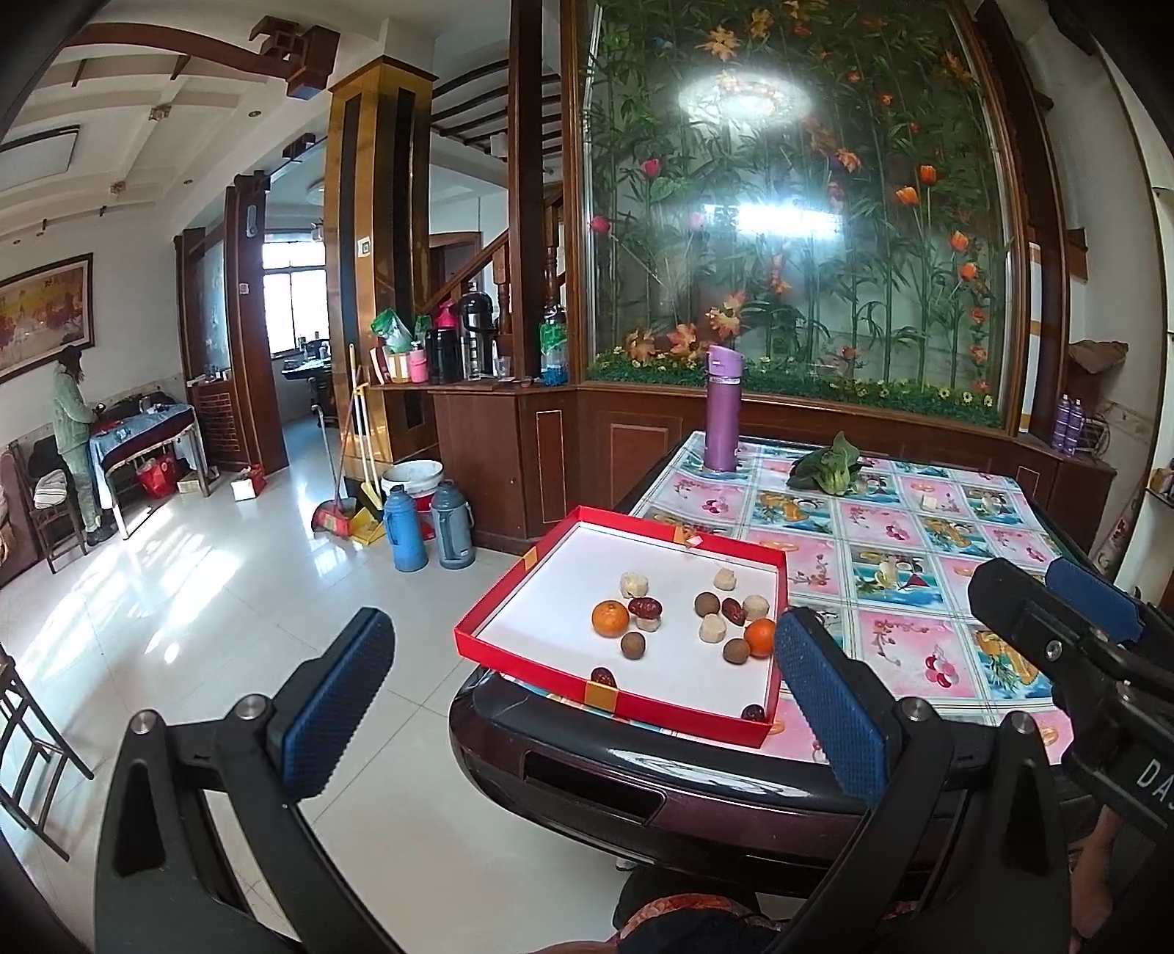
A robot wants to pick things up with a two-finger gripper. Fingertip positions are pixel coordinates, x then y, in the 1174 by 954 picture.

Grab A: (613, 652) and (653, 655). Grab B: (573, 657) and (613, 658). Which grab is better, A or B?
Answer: A

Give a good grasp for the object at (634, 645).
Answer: [[606, 662], [658, 640]]

